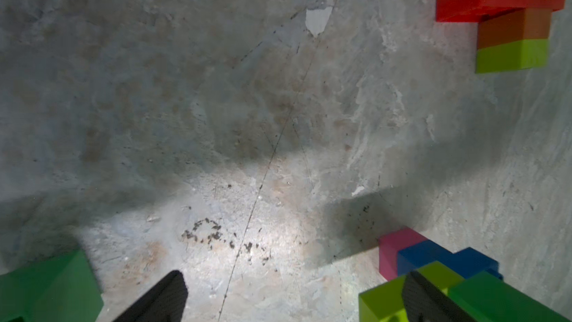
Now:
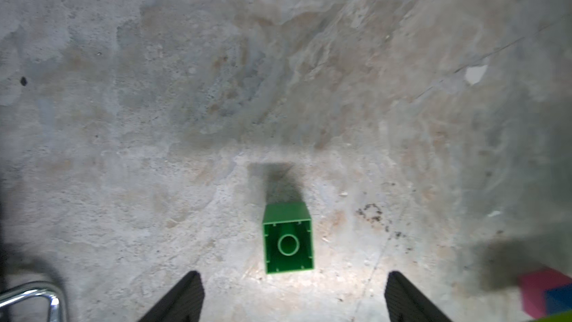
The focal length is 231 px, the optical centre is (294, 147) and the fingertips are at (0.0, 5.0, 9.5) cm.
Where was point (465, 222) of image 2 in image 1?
[328, 208]
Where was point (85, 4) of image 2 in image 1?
out of view
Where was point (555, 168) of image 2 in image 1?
[413, 127]
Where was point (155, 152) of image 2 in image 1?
out of view
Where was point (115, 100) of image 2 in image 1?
out of view
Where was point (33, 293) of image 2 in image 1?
out of view
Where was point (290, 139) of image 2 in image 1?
[24, 154]
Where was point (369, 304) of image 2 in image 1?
out of view
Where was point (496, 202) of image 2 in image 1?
[359, 177]
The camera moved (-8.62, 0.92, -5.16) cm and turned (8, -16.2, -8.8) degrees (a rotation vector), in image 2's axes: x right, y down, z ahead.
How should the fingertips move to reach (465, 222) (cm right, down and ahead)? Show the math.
Match in image 1: (328, 208)
Lens distortion: small
With the camera's turn undone = (328, 208) rotated by (-8, 16.2, 8.8) degrees = (389, 262)
Parallax in x = 389 - 465 = -76 px
Pixels from centre = 389 - 294 = 95 px
Depth = (focal length * move right - pixels from centre * move ahead) / parallax = (231 * (-8.62) - 95 * (-5.16)) / (-76) = (-1991.22 - (-490.2)) / (-76) = -1501.02 / (-76) = 19.8 cm
Right of the camera: about 14.8 cm
Down from the camera: about 6.0 cm
Offset = (right, down, depth) - fingertips = (14.8, 6.0, 19.8) - (0.0, 5.0, 9.5) = (14.8, 1.0, 10.3) cm
Between the fingers? no
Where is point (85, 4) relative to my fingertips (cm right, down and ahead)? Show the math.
Match in image 1: out of view, so can't triangulate
Depth by eye: about 17.5 cm
Right of the camera: about -15.9 cm
Down from the camera: about -10.1 cm
Offset = (right, down, depth) - fingertips = (-15.9, -10.1, 17.5) - (0.0, 5.0, 9.5) = (-15.9, -15.1, 8.0) cm
Between the fingers? no
